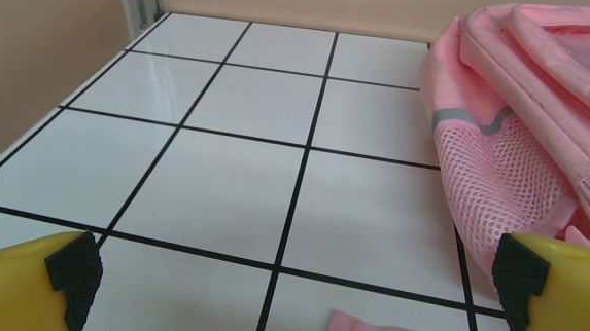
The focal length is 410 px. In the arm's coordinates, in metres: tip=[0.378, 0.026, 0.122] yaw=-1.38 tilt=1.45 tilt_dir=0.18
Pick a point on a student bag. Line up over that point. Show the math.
Student bag: at (540, 122)
Spot straight below the gripper: below the image
Offset right in the image ~ 0.122 m
Offset up in the image ~ 0.102 m
Image right, in the arm's axes = (cos(yaw), sin(yaw)) = (cos(-1.38), sin(-1.38)) = (0.190, -0.982)
Image up, in the arm's axes = (-sin(yaw), cos(yaw)) = (0.982, 0.190)
Move = offset right * image right + offset up * image up = 0.122 * (0.190, -0.982) + 0.102 * (0.982, 0.190) = (0.123, -0.100) m
Goal = tip + move = (0.378, 0.026) + (0.123, -0.100) = (0.501, -0.074) m
Length of the move = sqrt(0.123**2 + (-0.100)**2) = 0.159 m
Lined up to begin with (within 0.02 m)? 0.159 >= 0.02, so no
